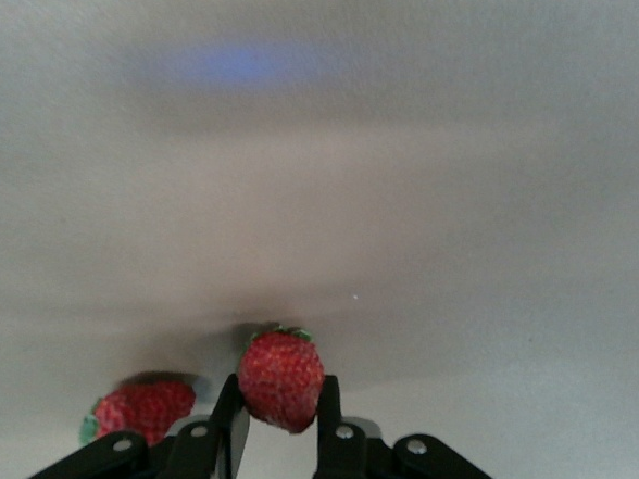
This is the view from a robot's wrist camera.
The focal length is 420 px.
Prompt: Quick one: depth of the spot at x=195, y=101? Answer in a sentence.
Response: From the lens, the spot at x=195, y=101 is about 4 inches away.

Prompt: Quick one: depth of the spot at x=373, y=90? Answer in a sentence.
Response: From the lens, the spot at x=373, y=90 is about 5 inches away.

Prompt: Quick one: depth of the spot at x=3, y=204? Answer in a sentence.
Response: From the lens, the spot at x=3, y=204 is about 5 inches away.

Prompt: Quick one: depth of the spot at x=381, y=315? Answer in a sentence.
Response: From the lens, the spot at x=381, y=315 is about 6 inches away.

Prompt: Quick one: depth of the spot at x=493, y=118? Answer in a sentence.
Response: From the lens, the spot at x=493, y=118 is about 5 inches away.

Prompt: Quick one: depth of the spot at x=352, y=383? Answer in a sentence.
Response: From the lens, the spot at x=352, y=383 is about 7 inches away.

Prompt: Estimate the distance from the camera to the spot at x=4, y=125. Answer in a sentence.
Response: In camera coordinates, the spot at x=4, y=125 has a depth of 4 inches.

